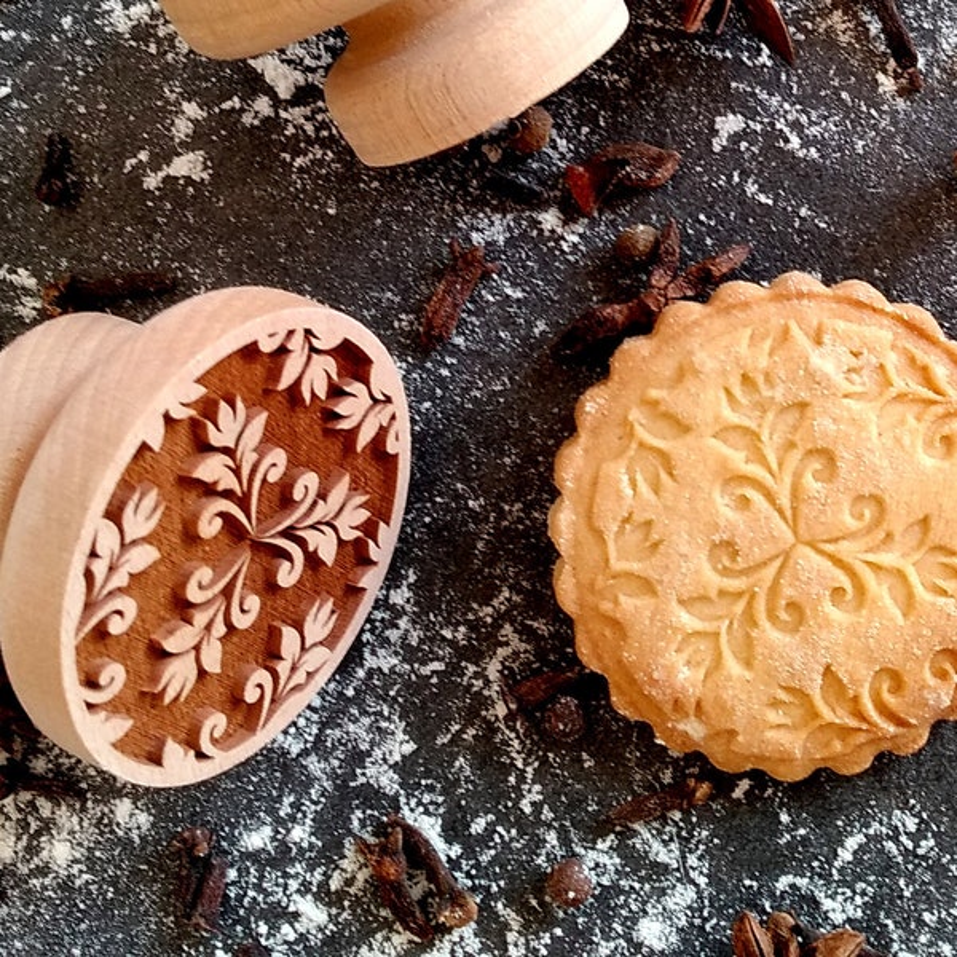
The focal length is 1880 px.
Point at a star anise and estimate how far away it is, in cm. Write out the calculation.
Location: (651, 297)
Edges: (555, 354), (747, 244)
Span in the image = sqrt((747 - 555)^2 + (354 - 244)^2) = 221 px
Actual span: about 3.0 cm
Distance = focal length * actual span / span in the image = 1880 * 3.0 / 221 = 25.5 cm
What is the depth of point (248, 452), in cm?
23.0
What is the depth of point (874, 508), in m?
0.243
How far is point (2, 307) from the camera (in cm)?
25.9
